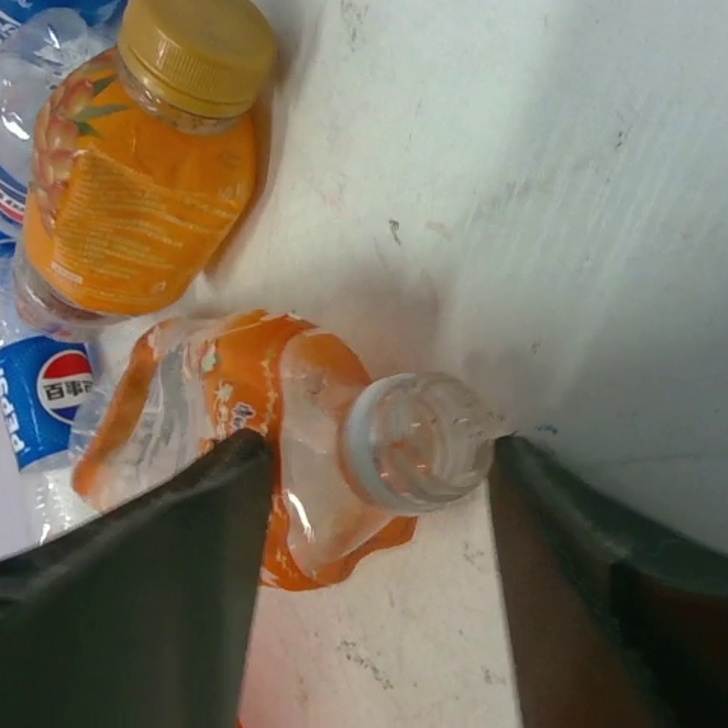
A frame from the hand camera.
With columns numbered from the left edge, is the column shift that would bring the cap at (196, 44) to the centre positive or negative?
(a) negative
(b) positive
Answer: (b)
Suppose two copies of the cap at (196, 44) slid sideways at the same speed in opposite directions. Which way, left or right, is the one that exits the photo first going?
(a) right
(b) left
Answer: (b)
